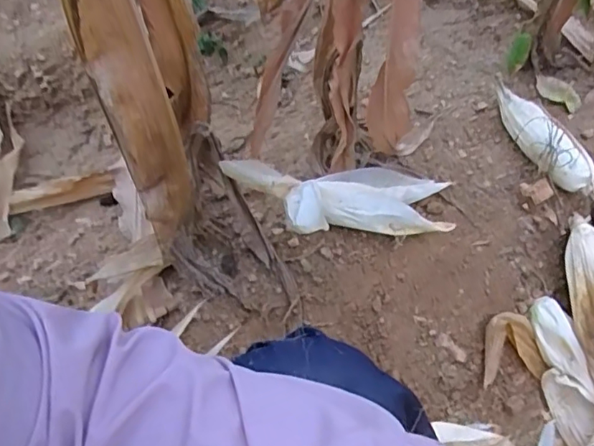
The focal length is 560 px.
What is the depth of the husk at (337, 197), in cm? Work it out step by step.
Endpoints: (221, 171), (450, 184)
Real size ≈ 30.7 cm
Size in pixels = √((450 - 221)² + (184 - 171)²) = 229 px
Distance = focal length × real size / size in pixels = 560 × 30.7 / 229 = 75.1 cm
